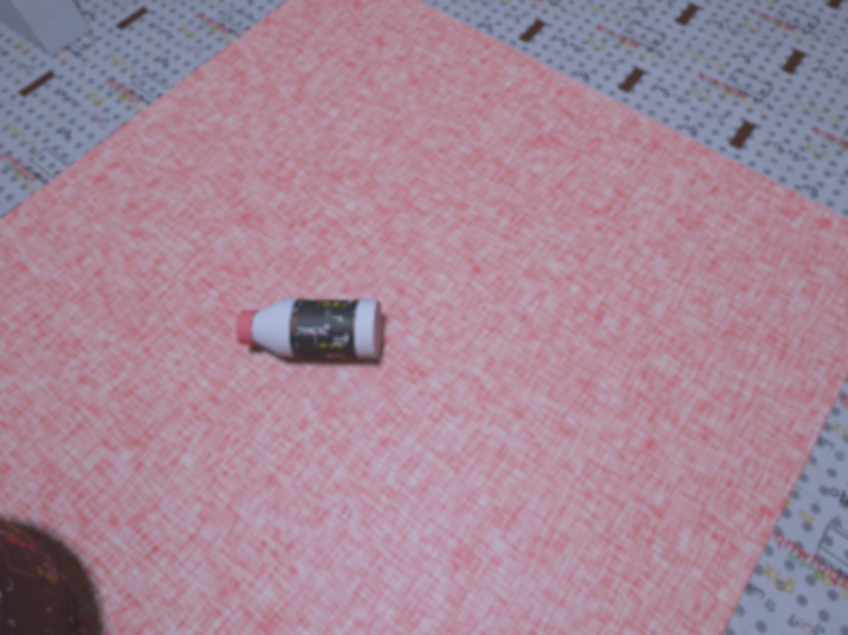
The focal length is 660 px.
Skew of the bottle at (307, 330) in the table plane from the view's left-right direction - 3 deg
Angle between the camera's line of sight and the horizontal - 65 deg
